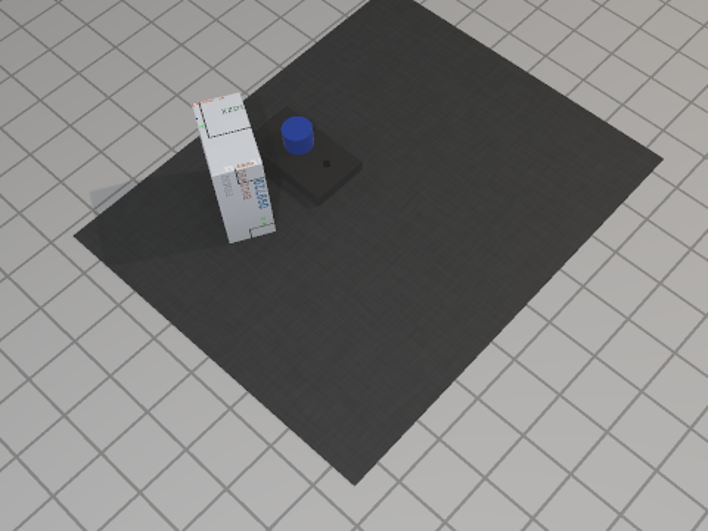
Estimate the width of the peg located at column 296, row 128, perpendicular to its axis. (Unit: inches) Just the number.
1
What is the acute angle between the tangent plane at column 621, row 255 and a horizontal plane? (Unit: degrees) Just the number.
0
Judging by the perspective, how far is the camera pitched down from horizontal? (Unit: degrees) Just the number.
59
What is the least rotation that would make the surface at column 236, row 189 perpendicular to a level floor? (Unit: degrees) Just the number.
0
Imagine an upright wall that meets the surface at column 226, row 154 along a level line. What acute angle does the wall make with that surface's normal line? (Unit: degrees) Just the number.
0
